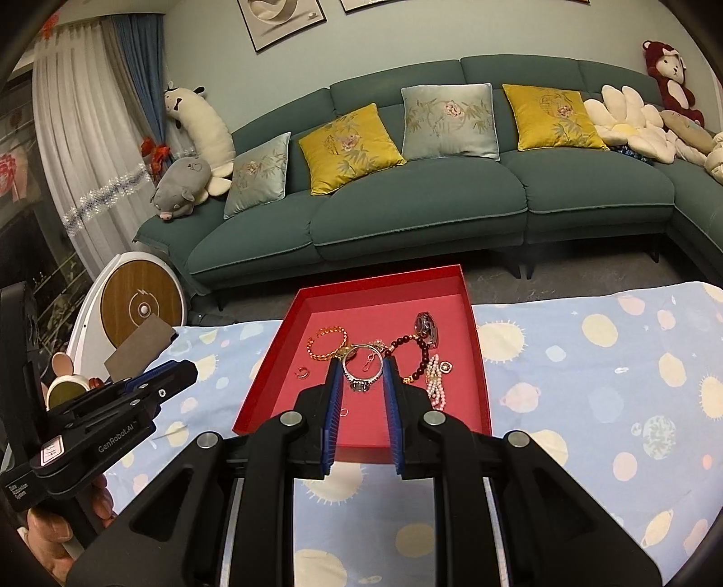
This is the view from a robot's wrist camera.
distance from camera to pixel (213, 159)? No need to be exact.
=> 1.46 meters
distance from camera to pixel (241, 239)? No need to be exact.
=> 1.04 meters
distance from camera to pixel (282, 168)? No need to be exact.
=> 1.23 meters
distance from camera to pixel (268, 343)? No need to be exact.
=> 0.42 meters
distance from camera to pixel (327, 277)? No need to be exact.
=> 1.32 meters
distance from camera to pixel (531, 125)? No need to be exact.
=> 0.83 meters
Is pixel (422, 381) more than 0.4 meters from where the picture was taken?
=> No
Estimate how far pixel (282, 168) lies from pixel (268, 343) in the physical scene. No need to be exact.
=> 1.09 meters
